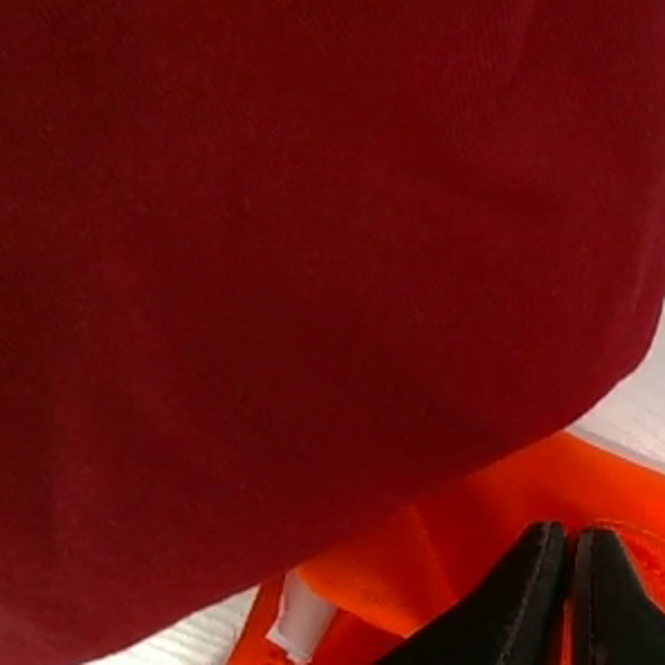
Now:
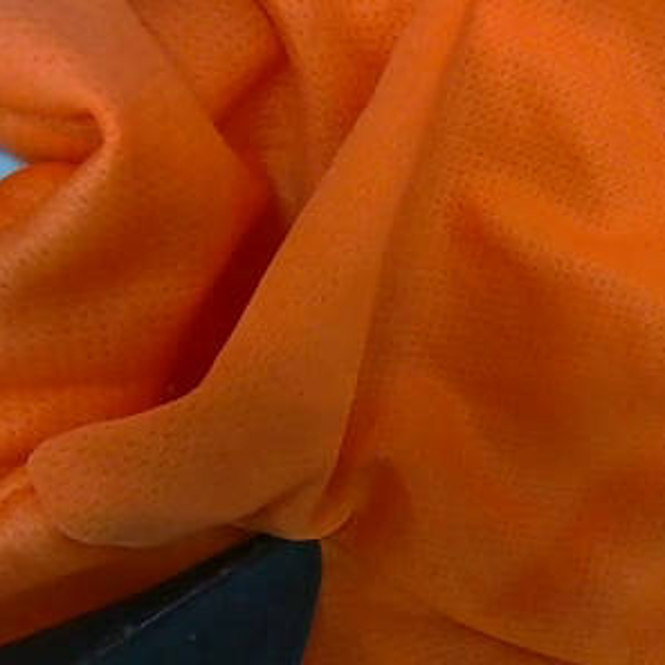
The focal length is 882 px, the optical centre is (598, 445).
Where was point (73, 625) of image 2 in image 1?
on the gripper
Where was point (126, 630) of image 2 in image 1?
on the gripper
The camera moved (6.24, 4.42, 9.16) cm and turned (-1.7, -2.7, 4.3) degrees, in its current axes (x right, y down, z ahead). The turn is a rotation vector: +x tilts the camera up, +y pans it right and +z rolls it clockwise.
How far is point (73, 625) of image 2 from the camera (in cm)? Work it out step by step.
In image 1: it moves with the camera, so can't triangulate
Depth by eye ≈ 9.8 cm
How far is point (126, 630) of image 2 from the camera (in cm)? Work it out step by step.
In image 1: it moves with the camera, so can't triangulate
Depth by eye ≈ 9.7 cm
